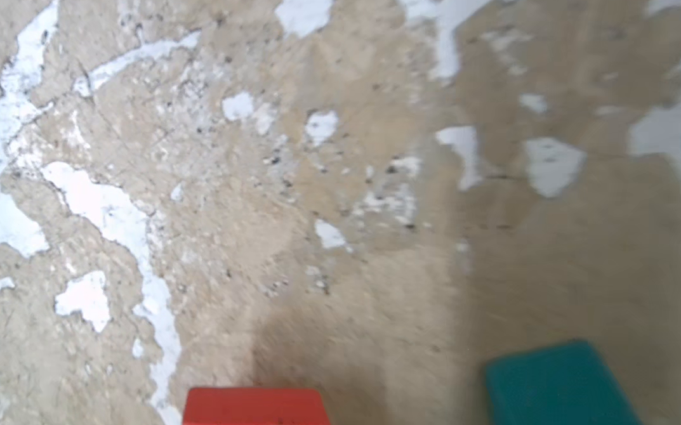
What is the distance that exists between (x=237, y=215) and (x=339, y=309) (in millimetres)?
37

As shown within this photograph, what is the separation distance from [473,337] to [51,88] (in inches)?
5.11

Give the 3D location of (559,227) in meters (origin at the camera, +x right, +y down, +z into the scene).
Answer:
(0.055, 0.004, 0.129)

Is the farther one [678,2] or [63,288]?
[678,2]

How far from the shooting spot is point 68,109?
100mm

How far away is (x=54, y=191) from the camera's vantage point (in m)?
0.101

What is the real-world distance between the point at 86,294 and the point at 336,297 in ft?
0.228

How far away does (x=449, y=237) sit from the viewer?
0.123 meters

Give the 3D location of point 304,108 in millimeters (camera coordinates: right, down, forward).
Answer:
(-10, -25, 112)

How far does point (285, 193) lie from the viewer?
11.3 cm

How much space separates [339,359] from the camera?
0.121 metres

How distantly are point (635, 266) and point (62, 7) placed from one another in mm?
163

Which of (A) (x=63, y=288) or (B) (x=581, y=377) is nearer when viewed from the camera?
(A) (x=63, y=288)

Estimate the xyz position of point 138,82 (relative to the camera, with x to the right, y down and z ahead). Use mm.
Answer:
(-52, -32, 103)

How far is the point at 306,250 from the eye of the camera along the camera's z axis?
0.116 m

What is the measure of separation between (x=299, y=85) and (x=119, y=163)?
0.167ft

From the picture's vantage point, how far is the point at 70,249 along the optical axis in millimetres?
104

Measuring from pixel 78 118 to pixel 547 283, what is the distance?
132 millimetres

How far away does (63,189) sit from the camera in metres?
0.102

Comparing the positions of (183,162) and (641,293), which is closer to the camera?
(183,162)

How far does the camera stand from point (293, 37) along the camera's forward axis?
11.0 centimetres
